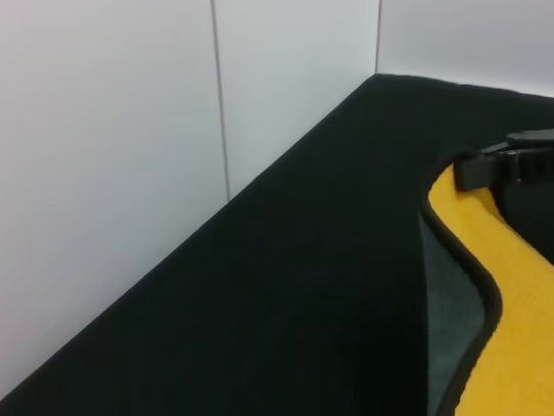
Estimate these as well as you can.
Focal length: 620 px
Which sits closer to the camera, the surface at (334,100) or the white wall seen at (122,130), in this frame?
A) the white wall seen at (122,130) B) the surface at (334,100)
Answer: A
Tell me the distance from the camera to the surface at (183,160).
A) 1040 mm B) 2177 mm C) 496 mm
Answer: C
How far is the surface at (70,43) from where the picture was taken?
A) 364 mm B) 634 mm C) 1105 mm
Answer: A
